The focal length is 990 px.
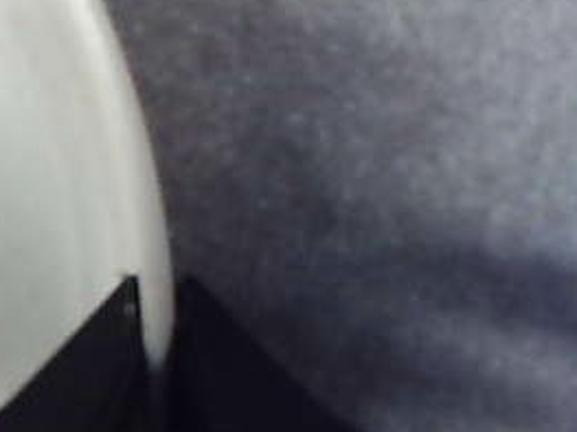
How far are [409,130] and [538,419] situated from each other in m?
0.045

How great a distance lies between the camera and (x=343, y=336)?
0.150m

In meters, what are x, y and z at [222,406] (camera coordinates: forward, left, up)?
(0.097, 0.006, -0.018)

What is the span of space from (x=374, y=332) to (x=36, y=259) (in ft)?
0.165

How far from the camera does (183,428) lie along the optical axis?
0.114 m

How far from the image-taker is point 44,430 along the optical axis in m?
0.090

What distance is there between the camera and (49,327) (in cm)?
14.8

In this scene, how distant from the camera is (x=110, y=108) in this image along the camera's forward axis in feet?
0.450

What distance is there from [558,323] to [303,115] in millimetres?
45

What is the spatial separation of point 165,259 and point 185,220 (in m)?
0.012

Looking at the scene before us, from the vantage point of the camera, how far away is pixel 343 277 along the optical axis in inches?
5.80

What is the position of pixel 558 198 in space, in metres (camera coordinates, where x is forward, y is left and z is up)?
(0.139, -0.036, 0.003)

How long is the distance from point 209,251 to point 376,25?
0.135 feet

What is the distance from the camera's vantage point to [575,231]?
0.140m

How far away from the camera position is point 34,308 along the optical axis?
14.7 centimetres

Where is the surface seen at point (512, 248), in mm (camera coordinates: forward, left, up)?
(143, -30, -4)

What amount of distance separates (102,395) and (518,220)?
0.223ft

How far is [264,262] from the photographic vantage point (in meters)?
0.148
